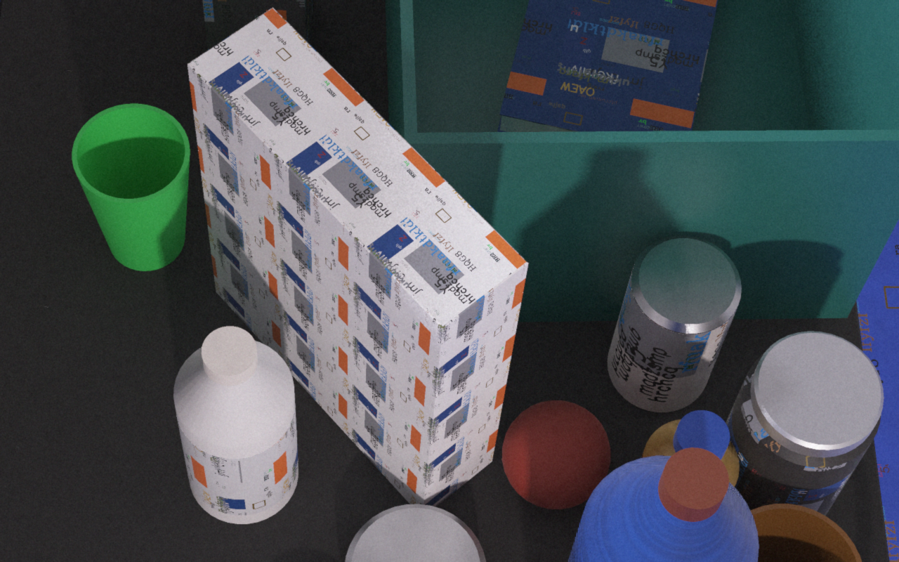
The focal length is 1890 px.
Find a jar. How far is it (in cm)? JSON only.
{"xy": [804, 421], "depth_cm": 105.0}
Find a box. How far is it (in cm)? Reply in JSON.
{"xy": [355, 259], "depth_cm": 97.9}
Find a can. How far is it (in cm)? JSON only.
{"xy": [673, 323], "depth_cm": 110.5}
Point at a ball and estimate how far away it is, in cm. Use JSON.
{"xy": [555, 454], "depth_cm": 112.4}
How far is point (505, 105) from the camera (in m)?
1.284
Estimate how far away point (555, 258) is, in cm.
116.1
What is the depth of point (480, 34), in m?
1.339
